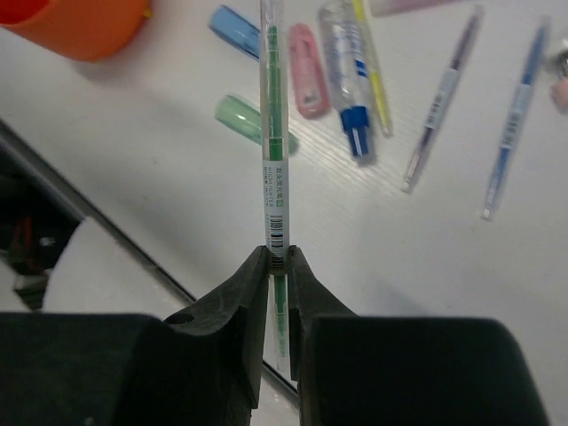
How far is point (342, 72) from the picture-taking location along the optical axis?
282mm

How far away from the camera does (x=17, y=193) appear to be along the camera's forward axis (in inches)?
15.68

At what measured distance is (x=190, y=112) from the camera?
0.35 metres

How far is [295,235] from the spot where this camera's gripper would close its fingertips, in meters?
0.16

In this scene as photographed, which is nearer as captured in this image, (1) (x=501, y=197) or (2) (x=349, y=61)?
(1) (x=501, y=197)

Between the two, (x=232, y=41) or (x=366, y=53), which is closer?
(x=366, y=53)

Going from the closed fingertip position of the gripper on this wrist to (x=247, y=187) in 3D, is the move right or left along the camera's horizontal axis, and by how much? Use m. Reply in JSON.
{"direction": "left", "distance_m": 0.036}

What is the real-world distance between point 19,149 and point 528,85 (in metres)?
0.54

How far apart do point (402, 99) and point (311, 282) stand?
233 mm

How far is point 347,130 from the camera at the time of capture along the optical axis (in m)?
0.28

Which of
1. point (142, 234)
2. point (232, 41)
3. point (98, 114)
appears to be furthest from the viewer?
point (98, 114)

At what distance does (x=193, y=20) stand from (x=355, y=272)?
301 mm

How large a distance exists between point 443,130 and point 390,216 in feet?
0.26

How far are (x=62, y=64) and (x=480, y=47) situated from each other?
0.45m

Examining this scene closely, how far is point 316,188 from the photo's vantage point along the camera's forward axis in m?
0.31

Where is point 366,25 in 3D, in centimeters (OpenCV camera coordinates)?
(6.4, -15.9, 29.7)

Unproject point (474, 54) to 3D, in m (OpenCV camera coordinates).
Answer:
(0.143, -0.122, 0.270)

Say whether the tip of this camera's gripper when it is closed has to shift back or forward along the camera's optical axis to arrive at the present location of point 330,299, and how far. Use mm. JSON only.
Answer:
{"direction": "back", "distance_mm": 60}

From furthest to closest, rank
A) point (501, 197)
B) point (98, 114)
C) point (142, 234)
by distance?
point (98, 114), point (142, 234), point (501, 197)

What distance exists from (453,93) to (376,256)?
144 millimetres

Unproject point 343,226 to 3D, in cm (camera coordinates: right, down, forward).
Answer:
(4.4, 1.4, 29.7)

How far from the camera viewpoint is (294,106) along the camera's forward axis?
0.32m

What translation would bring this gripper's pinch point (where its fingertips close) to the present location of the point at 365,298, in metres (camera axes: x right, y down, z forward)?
(0.067, 0.054, 0.139)

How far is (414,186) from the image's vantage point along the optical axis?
0.28 meters

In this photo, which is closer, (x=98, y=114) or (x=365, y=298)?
(x=365, y=298)

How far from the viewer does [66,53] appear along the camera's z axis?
35.6cm

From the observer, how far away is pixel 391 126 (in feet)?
0.94
